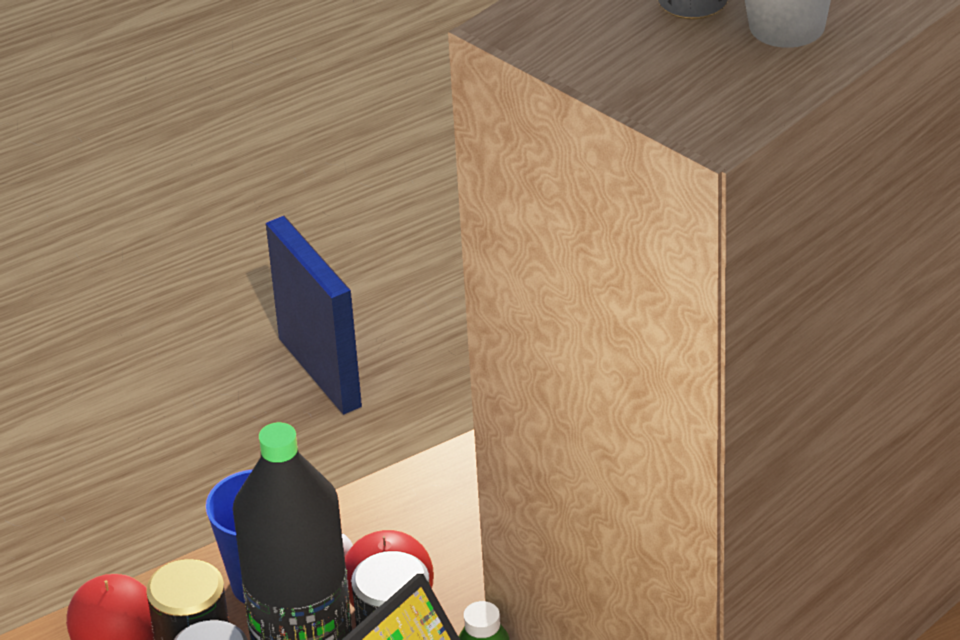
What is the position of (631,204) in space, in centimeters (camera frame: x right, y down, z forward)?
(11.0, -8.4, 231.0)

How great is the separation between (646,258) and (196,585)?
0.60 metres

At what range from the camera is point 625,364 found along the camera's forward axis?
242.0cm

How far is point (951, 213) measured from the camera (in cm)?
249.7

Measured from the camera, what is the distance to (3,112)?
5.04m

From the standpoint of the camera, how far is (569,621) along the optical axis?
267.4 cm

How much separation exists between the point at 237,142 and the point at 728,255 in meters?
2.74

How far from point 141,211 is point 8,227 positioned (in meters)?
0.20

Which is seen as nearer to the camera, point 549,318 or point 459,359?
point 549,318

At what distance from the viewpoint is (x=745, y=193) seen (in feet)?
7.39

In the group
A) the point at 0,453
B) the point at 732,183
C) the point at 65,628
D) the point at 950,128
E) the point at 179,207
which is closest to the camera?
the point at 732,183

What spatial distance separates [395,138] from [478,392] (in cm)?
237.5

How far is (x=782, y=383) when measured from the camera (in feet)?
7.92

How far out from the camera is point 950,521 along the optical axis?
9.007ft

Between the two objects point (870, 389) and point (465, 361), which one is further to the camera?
point (465, 361)

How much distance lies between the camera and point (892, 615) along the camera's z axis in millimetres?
2742

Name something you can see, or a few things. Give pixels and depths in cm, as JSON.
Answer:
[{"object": "bottle", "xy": [291, 546], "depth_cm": 260.1}]

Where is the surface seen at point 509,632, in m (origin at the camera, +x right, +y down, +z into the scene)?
(0.025, 0.270, 2.755)
